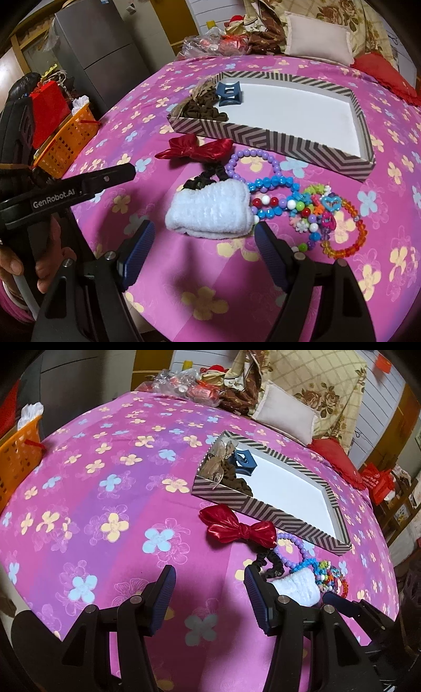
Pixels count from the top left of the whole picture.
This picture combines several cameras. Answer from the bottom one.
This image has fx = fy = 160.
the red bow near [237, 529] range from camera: 196 mm.
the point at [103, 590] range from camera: 137 mm.
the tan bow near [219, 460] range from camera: 236 mm.
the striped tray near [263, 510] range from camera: 228 mm.
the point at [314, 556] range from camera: 239 mm.
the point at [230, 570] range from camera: 191 mm.
